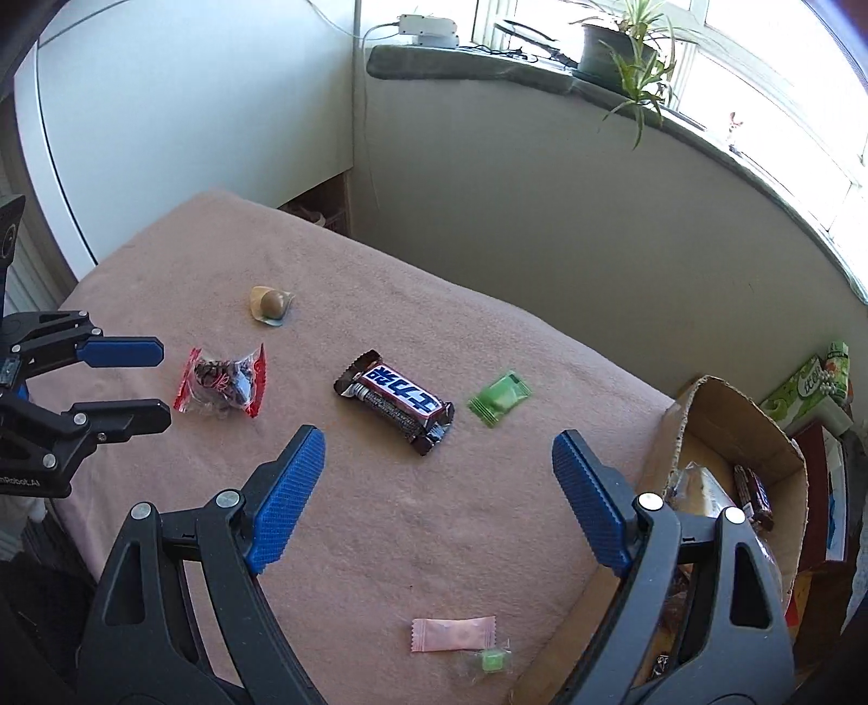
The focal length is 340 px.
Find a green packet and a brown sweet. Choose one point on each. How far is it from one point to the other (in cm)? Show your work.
Green packet: pixel (499, 398), depth ≈ 23.1 cm
Brown sweet: pixel (270, 306), depth ≈ 25.9 cm
Gap across the image ≈ 19.8 cm
Depth gap = 25.9 − 23.1 = 2.8 cm
Total distance = √(gap across the image² + depth gap²) = √(19.8² + 2.8²) = 20.0 cm
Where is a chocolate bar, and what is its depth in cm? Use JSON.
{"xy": [394, 401], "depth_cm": 20.8}
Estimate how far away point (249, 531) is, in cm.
6.1
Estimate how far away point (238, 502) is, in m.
0.067
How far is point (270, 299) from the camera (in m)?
0.260
